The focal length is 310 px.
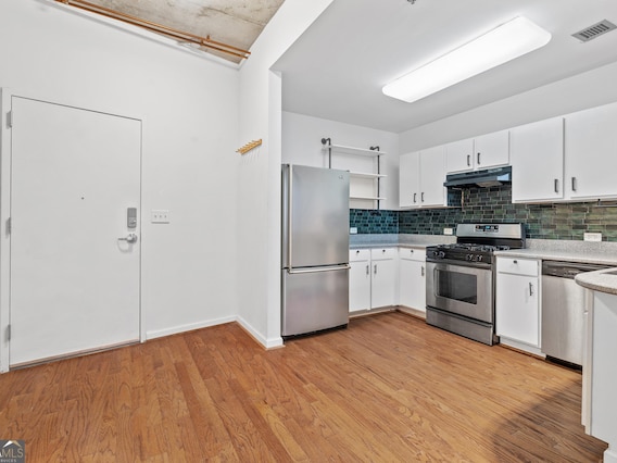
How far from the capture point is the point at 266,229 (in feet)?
9.58

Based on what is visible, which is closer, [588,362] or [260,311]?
[588,362]

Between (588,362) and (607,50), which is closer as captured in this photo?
(588,362)

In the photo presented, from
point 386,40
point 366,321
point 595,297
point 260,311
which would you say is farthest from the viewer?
point 366,321

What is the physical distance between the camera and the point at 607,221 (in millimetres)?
2810

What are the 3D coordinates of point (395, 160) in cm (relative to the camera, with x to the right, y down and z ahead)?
(137, -112, 485)

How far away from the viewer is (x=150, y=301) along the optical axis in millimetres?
3023

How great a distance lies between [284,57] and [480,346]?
3.23 metres

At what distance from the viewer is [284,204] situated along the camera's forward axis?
303 centimetres

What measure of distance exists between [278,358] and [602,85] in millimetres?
3793

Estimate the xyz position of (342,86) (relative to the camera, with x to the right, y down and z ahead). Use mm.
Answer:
(354, -1519, 3224)

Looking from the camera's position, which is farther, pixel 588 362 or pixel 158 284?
pixel 158 284

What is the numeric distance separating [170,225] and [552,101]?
4.07 meters

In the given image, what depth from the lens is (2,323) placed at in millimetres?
2357

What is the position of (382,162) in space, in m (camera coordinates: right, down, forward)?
(1.12, -1.05, 4.68)

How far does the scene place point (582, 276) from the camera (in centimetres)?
153

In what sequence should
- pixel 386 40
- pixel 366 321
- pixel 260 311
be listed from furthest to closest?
pixel 366 321, pixel 260 311, pixel 386 40

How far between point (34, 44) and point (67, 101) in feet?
1.53

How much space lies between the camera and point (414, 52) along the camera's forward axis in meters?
2.60

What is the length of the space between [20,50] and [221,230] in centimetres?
221

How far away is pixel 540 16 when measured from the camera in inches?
84.4

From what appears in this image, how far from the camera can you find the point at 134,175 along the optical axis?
9.53ft

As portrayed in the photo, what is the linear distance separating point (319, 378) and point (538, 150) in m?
2.93
